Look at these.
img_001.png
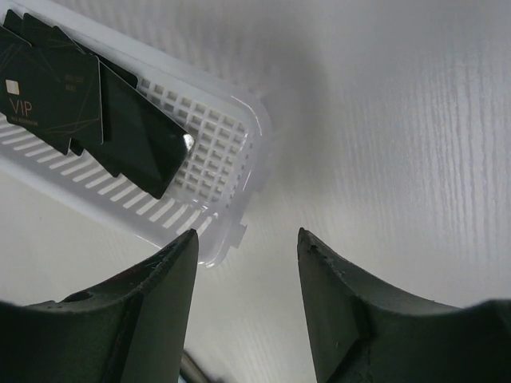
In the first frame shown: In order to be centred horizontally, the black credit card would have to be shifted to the right.
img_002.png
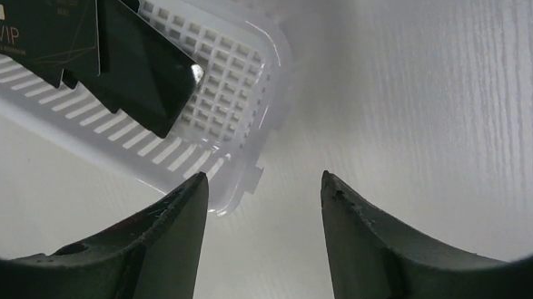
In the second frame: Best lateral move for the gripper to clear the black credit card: right.
